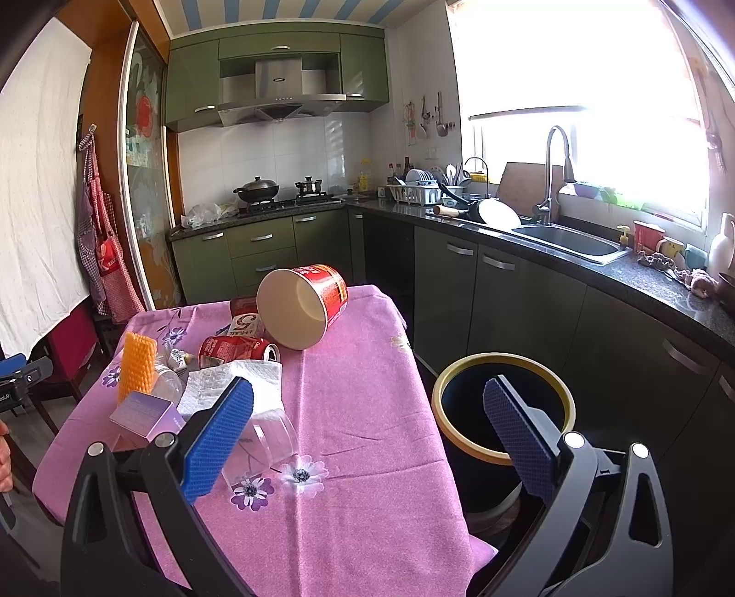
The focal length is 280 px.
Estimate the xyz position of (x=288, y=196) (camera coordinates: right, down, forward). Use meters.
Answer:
(-0.646, -0.907, 2.237)

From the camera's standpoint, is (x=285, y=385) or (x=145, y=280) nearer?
(x=285, y=385)

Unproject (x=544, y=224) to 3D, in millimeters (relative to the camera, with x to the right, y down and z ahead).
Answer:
(744, -323, 971)

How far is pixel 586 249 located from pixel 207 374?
117.9cm

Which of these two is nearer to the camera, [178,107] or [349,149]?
[178,107]

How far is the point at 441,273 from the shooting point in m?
1.099

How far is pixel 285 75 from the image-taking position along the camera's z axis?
5.201 feet

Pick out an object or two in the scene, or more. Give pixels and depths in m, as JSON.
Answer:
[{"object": "table", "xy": [359, 413], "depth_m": 0.323}]

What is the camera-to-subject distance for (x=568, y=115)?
851 mm

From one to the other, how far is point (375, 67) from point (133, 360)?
2500 millimetres

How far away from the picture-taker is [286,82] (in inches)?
63.48

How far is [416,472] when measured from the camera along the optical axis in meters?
0.240

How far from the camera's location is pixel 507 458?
0.908 ft

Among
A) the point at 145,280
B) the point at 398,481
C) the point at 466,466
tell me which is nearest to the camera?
the point at 398,481

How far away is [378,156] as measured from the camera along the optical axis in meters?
2.277

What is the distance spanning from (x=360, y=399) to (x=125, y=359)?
31.8 cm

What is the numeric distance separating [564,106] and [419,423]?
147.3cm

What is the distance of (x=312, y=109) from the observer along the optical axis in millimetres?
1862
